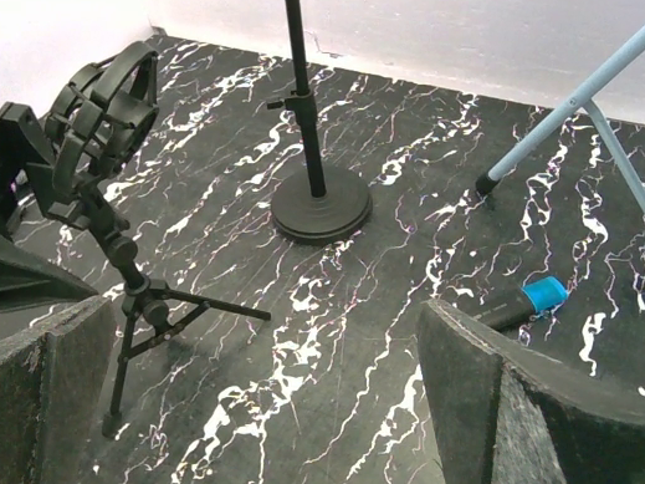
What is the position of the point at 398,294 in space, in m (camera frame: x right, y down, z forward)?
(0.070, 0.049, 0.512)

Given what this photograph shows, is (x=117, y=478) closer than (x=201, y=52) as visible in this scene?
Yes

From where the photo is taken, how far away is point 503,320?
46.7cm

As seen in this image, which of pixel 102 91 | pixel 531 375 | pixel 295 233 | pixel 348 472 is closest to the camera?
pixel 531 375

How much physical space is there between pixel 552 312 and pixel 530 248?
0.07 m

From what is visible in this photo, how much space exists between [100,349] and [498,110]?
64.1 centimetres

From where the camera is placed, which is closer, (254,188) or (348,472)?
(348,472)

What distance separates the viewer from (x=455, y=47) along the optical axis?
707 millimetres

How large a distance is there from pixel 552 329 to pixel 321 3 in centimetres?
54.8

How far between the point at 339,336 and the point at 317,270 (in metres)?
0.08

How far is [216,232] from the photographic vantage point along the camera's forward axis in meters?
0.60

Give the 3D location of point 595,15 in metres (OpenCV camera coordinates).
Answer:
(0.295, -0.244, 0.597)

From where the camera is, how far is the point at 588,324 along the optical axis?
46.7 cm

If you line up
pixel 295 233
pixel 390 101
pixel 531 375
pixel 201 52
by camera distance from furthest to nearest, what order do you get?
pixel 201 52
pixel 390 101
pixel 295 233
pixel 531 375

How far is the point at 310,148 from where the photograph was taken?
0.54 metres

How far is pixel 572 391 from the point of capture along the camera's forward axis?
0.274 feet

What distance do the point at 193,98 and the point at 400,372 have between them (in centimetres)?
53.5

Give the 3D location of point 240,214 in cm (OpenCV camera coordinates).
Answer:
(-9.4, -3.1, 61.3)

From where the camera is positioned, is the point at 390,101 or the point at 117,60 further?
the point at 390,101

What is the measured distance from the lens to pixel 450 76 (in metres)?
0.73

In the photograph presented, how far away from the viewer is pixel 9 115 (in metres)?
0.30

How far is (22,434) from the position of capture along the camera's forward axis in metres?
0.10

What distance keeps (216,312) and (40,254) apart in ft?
0.82
